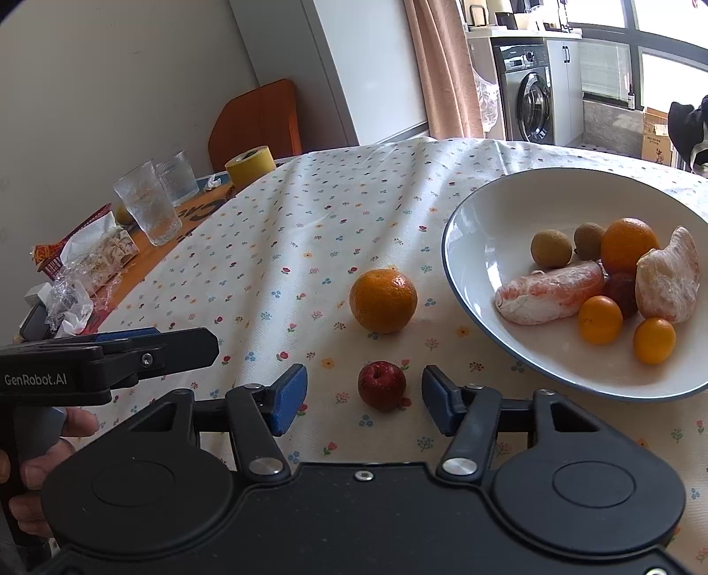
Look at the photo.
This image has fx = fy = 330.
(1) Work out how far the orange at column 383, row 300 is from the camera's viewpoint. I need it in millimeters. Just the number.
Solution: 179
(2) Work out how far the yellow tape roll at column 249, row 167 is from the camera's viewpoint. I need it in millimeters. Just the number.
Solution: 470
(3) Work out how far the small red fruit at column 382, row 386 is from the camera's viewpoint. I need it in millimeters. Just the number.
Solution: 150
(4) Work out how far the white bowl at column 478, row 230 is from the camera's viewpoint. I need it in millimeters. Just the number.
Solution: 205
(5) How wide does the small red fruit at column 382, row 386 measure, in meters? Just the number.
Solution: 0.023
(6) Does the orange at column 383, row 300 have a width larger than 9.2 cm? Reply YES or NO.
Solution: NO.
